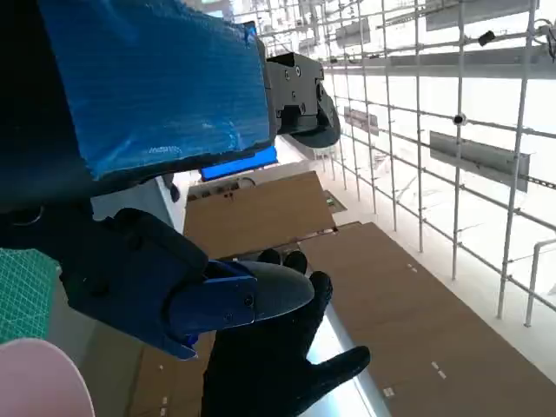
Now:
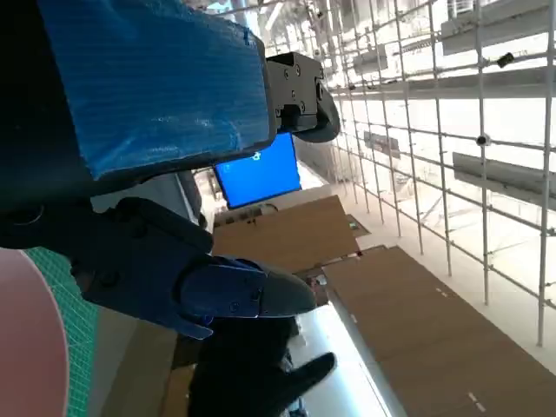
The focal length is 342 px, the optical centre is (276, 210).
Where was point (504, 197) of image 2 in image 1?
[476, 177]
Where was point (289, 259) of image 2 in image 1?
[265, 233]
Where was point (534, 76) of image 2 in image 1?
[512, 57]
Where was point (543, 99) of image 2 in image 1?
[519, 80]
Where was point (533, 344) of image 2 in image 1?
[493, 317]
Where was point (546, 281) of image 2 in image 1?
[510, 257]
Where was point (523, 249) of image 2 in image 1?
[490, 227]
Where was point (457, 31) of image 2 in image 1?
[441, 6]
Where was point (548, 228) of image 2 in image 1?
[515, 207]
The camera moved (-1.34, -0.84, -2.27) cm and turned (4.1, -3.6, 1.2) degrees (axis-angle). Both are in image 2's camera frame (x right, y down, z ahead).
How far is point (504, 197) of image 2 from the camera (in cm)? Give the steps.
Match in image 1: (476, 177)
Lens distortion: small
Corrected for the turn = (476, 177) rotated by (-4.1, 3.6, -1.2) degrees = (504, 196)
Disparity in y = 196 - 197 = -1 px, too small to triangulate
Depth by eye ≈ 274.0 cm
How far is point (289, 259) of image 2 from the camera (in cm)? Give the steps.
Match in image 1: (265, 233)
Lens distortion: small
Corrected for the turn = (265, 233) rotated by (-4.1, 3.6, -1.2) degrees = (287, 258)
Disparity in x = 287 - 289 = -2 px, too small to triangulate
Depth by eye ≈ 332.2 cm
